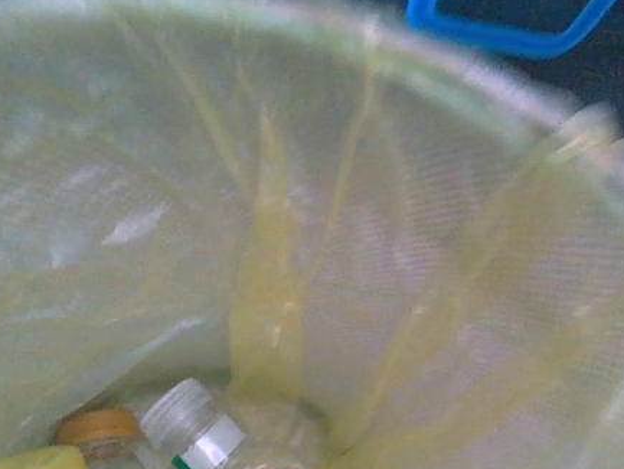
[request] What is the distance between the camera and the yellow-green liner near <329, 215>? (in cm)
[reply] 20.0 centimetres
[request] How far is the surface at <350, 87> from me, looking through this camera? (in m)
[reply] 0.153 metres
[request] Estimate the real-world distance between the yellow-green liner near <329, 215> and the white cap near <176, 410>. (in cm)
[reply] 16.3 centimetres
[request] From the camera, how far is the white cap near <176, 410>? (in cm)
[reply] 30.1 centimetres
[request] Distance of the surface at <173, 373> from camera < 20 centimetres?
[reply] no
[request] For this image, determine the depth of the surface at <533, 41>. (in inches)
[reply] 14.8 inches
